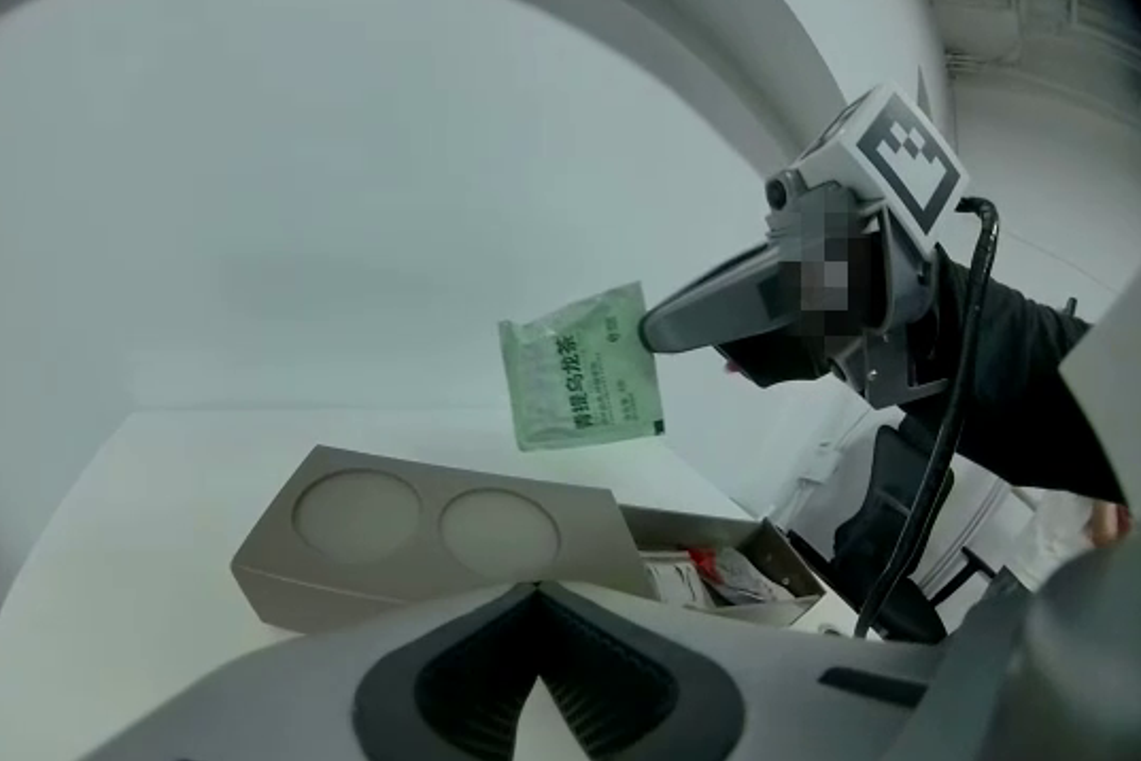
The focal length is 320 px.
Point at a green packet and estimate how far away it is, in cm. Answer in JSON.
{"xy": [578, 366], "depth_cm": 17.6}
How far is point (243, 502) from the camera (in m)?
0.22
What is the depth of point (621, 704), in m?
0.06
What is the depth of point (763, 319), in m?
0.12
